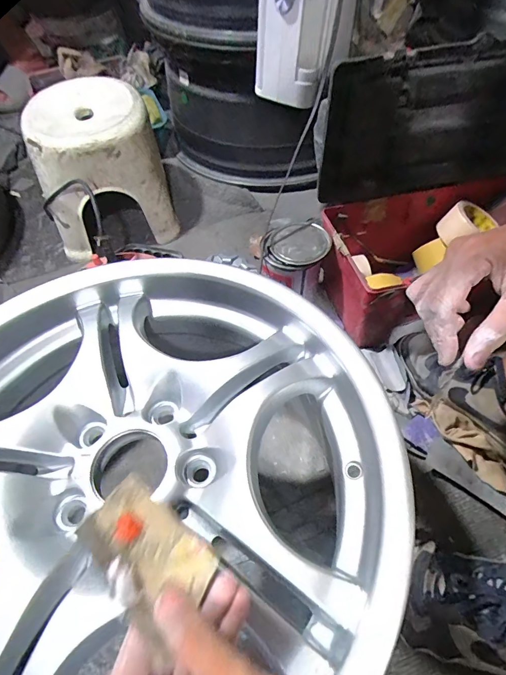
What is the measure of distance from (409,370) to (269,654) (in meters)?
0.46

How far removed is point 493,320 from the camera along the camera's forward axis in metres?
0.29

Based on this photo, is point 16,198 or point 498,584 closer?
point 498,584

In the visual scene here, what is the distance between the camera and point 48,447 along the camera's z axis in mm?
351

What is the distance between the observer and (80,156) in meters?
0.62

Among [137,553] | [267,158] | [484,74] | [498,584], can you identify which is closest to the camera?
[137,553]

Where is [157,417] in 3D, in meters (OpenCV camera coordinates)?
(-0.098, 0.082, 0.392)

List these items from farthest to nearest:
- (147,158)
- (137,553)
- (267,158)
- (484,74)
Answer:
(267,158)
(147,158)
(484,74)
(137,553)

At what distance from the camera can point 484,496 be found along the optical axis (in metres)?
0.49

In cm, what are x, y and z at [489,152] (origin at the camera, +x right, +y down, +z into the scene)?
(38.9, -30.3, 62.2)

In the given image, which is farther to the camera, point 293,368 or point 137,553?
point 293,368

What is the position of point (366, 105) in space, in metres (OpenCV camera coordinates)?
(0.159, -0.323, 0.531)

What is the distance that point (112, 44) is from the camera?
111.6cm

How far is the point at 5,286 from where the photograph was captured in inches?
28.92

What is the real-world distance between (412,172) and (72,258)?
65.1 centimetres

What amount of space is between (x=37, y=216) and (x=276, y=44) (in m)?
0.63

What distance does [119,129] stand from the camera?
0.64 meters

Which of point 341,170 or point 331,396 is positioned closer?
point 331,396

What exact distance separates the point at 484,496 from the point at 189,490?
39.6cm

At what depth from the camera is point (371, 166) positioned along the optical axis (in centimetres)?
60.0

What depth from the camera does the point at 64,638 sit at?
0.26 metres

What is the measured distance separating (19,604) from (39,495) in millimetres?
77

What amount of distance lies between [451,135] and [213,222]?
456 mm
